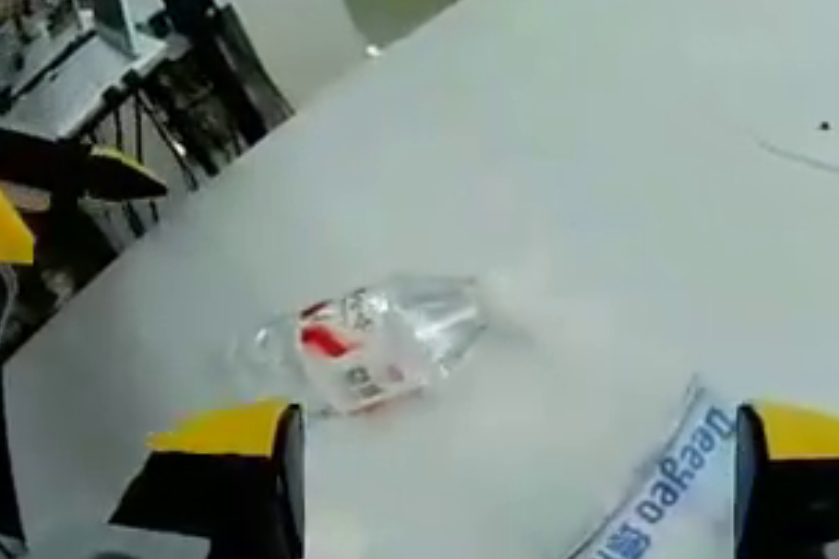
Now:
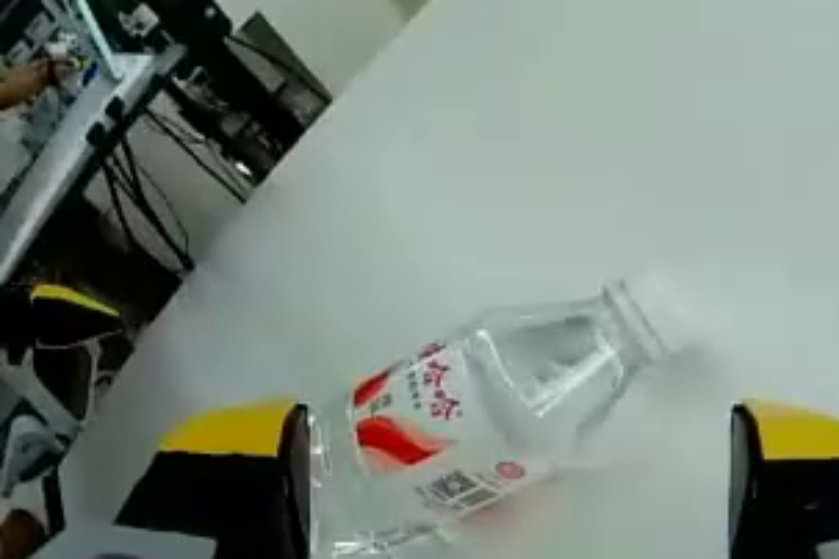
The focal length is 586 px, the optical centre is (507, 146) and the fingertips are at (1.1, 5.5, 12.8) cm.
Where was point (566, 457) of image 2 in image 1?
[432, 379]
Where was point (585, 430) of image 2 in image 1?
[447, 362]
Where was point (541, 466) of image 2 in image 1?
[415, 377]
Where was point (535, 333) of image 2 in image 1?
[427, 291]
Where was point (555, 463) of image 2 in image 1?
[424, 378]
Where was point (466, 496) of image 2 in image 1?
[365, 386]
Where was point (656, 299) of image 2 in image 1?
[509, 294]
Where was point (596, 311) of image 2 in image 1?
[465, 287]
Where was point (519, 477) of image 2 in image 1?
[400, 381]
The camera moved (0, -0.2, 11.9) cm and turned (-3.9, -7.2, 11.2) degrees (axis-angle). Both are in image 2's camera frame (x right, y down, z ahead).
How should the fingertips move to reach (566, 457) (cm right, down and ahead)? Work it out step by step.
In image 1: (432, 379)
Lens distortion: too large to triangulate
Depth ≈ 17.9 cm
Right of the camera ≈ 2.0 cm
Down from the camera ≈ 10.7 cm
From the fingertips = (right, down, depth) - fingertips = (2.0, 10.7, 17.9) - (1.1, 5.5, 12.8) = (0.9, 5.2, 5.1) cm
Between the fingers? no
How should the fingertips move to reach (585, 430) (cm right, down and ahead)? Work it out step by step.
In image 1: (447, 362)
Lens distortion: too large to triangulate
Depth ≈ 17.7 cm
Right of the camera ≈ 2.6 cm
Down from the camera ≈ 9.5 cm
From the fingertips = (right, down, depth) - fingertips = (2.6, 9.5, 17.7) - (1.1, 5.5, 12.8) = (1.5, 4.0, 4.9) cm
Between the fingers? no
